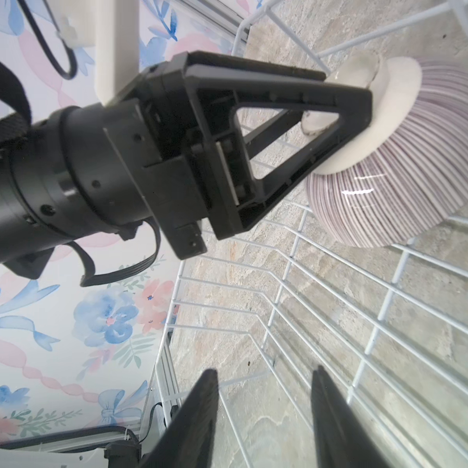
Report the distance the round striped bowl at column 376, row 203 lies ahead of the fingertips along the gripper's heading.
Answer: Looks like 2.2 in.
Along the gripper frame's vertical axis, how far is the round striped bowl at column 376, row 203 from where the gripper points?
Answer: It's 1.7 in up in the gripper's frame.
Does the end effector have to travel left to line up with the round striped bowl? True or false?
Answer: False
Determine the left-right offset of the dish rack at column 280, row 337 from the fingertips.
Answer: From here, 0.8 in to the right.
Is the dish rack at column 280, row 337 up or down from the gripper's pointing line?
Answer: It's down in the gripper's frame.
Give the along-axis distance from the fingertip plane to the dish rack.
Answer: 6.1 in in the pointing direction.
